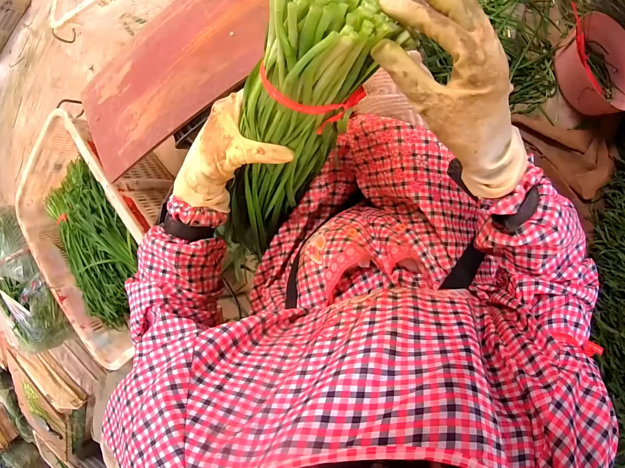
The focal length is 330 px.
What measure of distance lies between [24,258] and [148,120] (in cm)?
73.2

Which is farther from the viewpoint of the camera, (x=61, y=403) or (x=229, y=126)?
(x=61, y=403)

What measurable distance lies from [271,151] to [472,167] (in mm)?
191

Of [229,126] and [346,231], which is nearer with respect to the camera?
[229,126]

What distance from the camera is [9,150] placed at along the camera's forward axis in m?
1.22

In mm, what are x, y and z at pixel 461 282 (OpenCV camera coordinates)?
(185, 64, 371)

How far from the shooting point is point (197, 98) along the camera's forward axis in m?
0.56

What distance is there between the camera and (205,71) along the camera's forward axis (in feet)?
1.77

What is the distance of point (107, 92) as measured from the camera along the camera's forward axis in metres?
0.60

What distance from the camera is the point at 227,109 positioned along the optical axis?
321 mm

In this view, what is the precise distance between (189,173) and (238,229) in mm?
135

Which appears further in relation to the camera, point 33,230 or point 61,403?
point 61,403

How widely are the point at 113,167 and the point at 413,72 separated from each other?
68.8 centimetres

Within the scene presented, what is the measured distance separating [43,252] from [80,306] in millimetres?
247

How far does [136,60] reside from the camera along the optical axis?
566 millimetres

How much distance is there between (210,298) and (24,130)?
5.702 ft

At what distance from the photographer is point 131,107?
0.59 meters

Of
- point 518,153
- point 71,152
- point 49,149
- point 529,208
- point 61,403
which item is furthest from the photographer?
point 61,403

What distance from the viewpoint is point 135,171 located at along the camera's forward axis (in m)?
0.80

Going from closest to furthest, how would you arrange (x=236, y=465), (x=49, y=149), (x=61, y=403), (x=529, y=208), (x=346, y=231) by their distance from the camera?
(x=236, y=465) → (x=529, y=208) → (x=346, y=231) → (x=49, y=149) → (x=61, y=403)

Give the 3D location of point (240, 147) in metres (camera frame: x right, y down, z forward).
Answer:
(-0.073, -0.088, 0.316)

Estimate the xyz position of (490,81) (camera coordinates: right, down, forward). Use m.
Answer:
(0.114, -0.089, 0.163)

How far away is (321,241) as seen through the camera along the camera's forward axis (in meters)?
0.39
